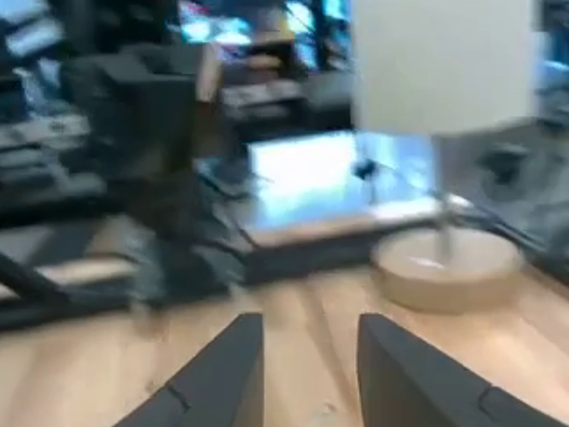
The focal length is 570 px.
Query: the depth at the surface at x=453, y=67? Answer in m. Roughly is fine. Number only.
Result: 0.47
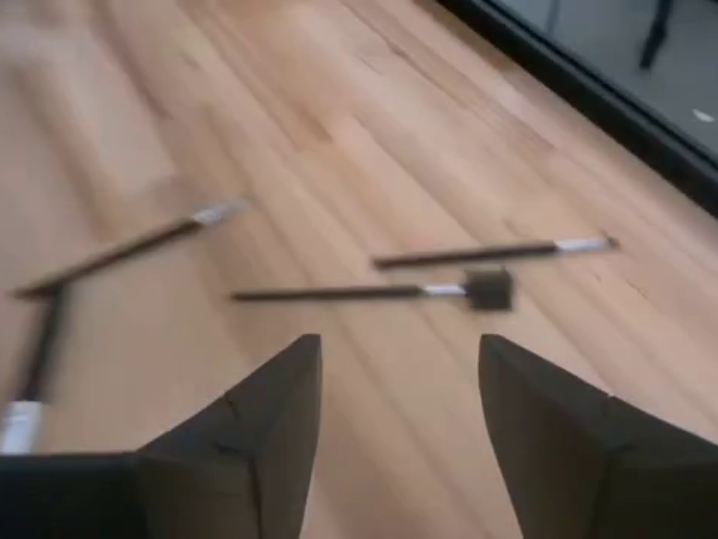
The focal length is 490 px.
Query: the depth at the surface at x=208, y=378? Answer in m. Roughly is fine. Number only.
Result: 0.24
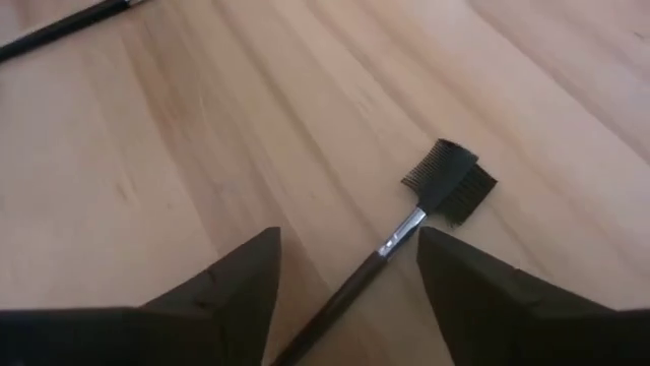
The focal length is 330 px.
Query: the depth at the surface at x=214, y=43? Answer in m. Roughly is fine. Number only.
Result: 0.15
